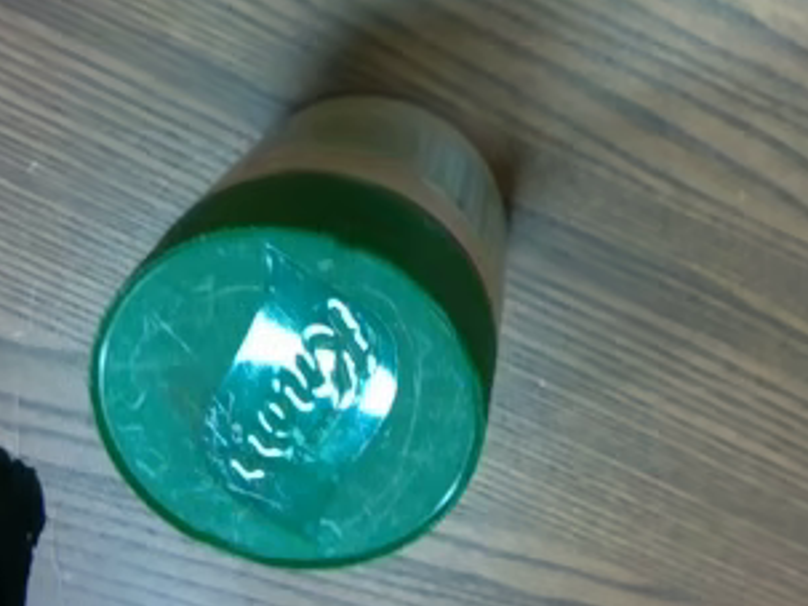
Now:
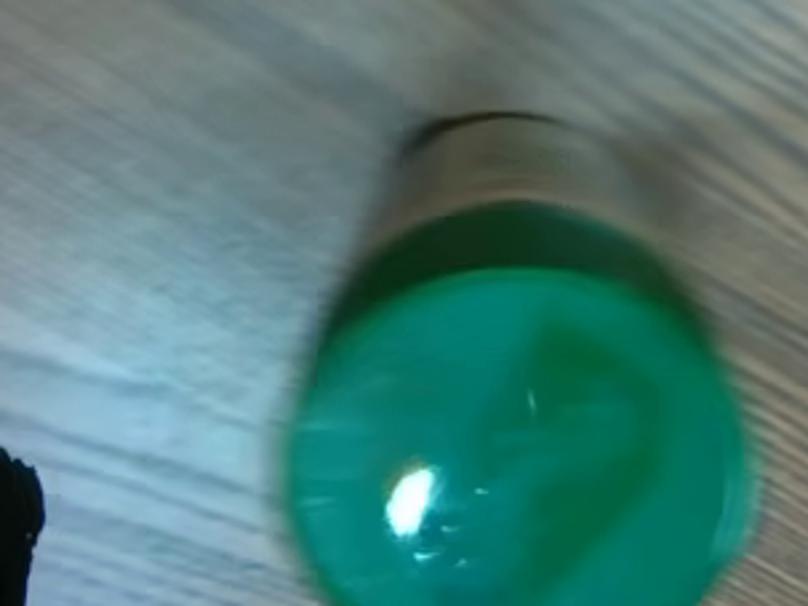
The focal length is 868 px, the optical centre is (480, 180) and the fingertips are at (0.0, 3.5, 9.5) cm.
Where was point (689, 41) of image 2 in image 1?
[497, 7]
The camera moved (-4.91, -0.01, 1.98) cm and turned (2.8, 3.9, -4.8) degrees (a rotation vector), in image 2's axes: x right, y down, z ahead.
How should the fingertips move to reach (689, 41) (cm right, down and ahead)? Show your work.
In image 1: (497, 7)
Lens distortion: small
Corrected for the turn = (497, 7) rotated by (-2.8, -3.9, 4.8) degrees = (451, 50)
Disparity in x = 451 - 689 = -238 px
Pixels from centre = 451 - 480 = -29 px
Depth = (focal length · move right - pixels from centre · move ahead) / disparity = (868 · (-4.91) - (-29) · 1.98) / (-238) = (-4261.88 - (-57.42)) / (-238) = -4204.46 / (-238) = 17.7 cm
Right of the camera = (x - centre x) · depth / focal length = (689 - 480) · 17.7 / 868 = 4.3 cm
Down from the camera = (y - centre y) · depth / focal length = (41 - 180) · 17.7 / 868 = -2.8 cm
From the fingertips = (right, down, depth) - fingertips = (4.3, -2.8, 17.7) - (0.0, 3.5, 9.5) = (4.3, -6.3, 8.2) cm
Would the fingertips close on that exact spot? no
